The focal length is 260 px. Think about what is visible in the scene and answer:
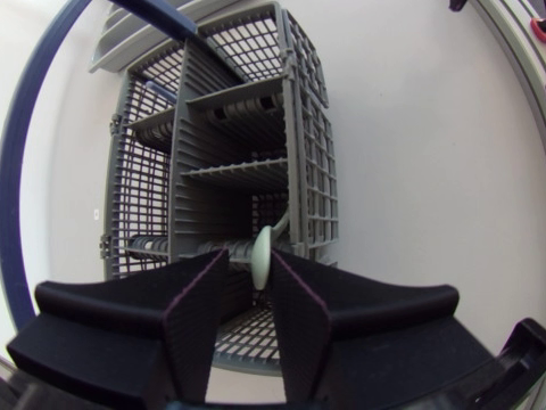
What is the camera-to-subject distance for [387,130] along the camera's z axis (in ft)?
0.693

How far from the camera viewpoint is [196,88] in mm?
162

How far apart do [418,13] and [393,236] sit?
24.9 cm

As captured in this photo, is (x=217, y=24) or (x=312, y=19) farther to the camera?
(x=312, y=19)

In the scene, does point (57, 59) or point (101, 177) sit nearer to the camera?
point (101, 177)

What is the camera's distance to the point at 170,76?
0.672 feet

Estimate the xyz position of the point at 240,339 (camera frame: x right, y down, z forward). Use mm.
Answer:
(-19, 89, 153)

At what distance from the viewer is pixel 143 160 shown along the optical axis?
20.5cm

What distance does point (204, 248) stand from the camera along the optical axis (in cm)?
15.9

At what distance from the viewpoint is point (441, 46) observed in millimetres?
189

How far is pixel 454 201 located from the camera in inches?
7.26

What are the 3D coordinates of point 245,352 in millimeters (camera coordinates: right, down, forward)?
(-14, 89, 137)

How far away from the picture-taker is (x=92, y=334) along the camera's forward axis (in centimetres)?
3.5

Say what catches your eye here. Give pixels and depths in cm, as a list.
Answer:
- utensil (263, 253): 10.1 cm

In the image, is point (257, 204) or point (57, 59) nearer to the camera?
point (257, 204)

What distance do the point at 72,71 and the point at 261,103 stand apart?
0.775m

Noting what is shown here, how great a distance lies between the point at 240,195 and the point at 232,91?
0.092 meters

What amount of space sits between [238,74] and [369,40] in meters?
0.147
